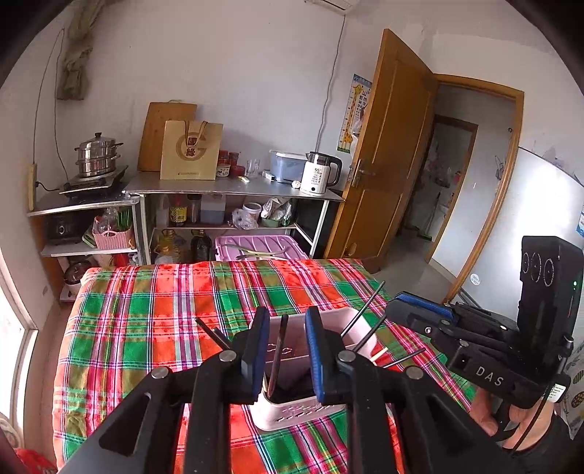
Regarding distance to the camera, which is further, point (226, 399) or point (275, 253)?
point (275, 253)

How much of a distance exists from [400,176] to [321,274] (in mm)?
1374

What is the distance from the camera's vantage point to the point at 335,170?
121.0cm

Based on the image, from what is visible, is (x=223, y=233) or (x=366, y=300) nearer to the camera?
(x=366, y=300)

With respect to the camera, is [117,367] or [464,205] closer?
[117,367]

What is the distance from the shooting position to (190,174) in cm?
106.7

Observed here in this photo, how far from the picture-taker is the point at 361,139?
115.9 cm

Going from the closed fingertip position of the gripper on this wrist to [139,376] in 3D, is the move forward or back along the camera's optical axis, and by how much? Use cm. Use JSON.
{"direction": "forward", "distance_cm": 11.7}

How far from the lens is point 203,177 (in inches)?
43.74

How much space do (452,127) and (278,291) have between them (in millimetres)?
3440

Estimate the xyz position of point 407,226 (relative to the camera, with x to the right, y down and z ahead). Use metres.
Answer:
(1.969, -0.483, 3.347)

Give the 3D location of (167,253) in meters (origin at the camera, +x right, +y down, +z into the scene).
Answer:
(-0.773, -0.008, 1.273)

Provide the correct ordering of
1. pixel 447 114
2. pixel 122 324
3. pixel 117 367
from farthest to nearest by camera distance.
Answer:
pixel 447 114
pixel 122 324
pixel 117 367

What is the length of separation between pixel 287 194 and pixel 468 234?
243.3 centimetres

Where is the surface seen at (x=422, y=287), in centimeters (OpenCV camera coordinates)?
(143.4, 34.5, 210.9)

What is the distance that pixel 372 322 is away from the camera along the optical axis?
0.475 meters

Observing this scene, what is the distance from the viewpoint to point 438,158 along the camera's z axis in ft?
9.398

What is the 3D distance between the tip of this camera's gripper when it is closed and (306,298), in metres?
0.386

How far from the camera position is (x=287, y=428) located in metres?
0.247

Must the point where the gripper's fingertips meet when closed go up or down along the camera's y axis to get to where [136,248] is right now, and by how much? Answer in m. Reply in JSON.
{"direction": "up", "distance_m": 0.067}

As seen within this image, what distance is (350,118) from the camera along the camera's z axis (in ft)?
4.926

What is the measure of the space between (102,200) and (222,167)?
0.716 metres

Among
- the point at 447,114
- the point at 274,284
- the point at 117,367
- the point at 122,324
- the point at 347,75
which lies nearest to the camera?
the point at 117,367

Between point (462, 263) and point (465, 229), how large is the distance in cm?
42.7

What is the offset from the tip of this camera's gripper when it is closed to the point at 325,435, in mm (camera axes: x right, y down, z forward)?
(53, 225, 113)

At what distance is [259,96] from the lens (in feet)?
3.904

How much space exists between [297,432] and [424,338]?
37.3 cm
